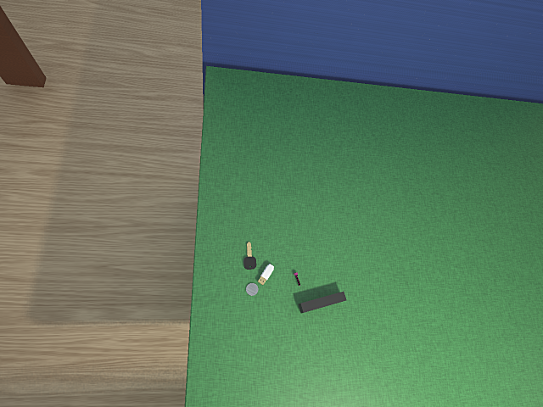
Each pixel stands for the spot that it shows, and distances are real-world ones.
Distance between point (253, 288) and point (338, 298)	16.1 cm
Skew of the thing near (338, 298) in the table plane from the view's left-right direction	15°
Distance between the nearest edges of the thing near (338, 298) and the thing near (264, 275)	7.3 cm
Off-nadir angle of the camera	23°
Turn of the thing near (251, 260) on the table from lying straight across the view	86°
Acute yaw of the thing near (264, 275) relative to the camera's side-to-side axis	58°
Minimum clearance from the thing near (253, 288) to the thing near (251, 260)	2.5 cm
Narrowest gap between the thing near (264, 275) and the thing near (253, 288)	0.5 cm
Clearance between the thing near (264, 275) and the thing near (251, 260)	1.6 cm
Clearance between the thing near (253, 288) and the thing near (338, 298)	7.9 cm
